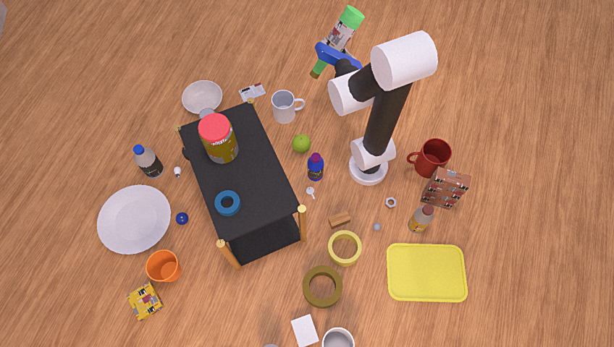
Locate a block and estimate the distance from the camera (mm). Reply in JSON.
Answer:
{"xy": [305, 331], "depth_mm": 1161}

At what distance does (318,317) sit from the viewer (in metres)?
1.206

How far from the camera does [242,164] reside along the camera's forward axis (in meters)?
1.102

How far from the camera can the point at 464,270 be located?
124.8cm

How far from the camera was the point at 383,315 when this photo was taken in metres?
1.207

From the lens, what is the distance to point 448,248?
128.4 centimetres

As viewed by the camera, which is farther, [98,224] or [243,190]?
[98,224]

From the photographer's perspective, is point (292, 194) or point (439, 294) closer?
point (292, 194)

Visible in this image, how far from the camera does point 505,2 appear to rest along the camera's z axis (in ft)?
5.585

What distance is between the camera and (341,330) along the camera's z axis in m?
1.138

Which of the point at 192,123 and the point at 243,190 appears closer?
the point at 243,190

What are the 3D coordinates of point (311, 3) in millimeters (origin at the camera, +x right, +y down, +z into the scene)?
(19, -687, 1707)

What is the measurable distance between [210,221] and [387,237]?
0.551 m

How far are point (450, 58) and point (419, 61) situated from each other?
0.830 m

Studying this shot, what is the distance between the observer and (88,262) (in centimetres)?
127.5

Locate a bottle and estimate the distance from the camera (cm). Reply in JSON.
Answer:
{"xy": [340, 35], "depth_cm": 121.2}

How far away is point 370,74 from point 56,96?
3.934ft

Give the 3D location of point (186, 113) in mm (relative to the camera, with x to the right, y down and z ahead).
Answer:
(-425, -213, 1494)

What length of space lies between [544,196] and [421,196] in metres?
0.393

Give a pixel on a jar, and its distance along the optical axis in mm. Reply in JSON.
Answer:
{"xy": [218, 138], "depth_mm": 989}

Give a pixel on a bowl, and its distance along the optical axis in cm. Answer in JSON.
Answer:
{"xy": [201, 96], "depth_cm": 151.8}
